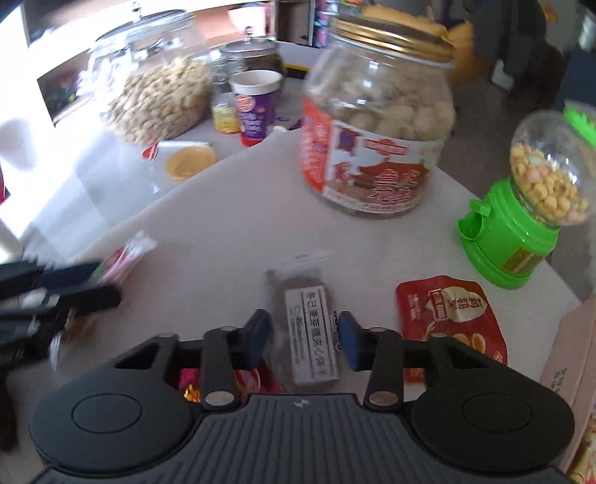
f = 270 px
Input: Distance of the spot at pixel (x=107, y=65) from the lens in centimetres?
Output: 32.5
Input: Depth reading at the spot at pixel (x=251, y=201) in centimetres?
Output: 21.7
Input: Guess how far the spot at pixel (x=467, y=182) is from the lens. Use centimetres.
Output: 110.3
Input: What's the camera depth reading for the spot at pixel (x=382, y=36) in centimetres?
Output: 12.0
Input: distance camera the spot at pixel (x=503, y=203)
Use centimetres.
Output: 16.2
Input: Say whether the spot at pixel (x=322, y=264) is located less than 36 centimeters from the camera that shot this. Write 1 for yes and 0 for no.
Output: 1
Input: How far off is the spot at pixel (x=348, y=256) from whoever took this picture in centimetres?
Output: 19.2
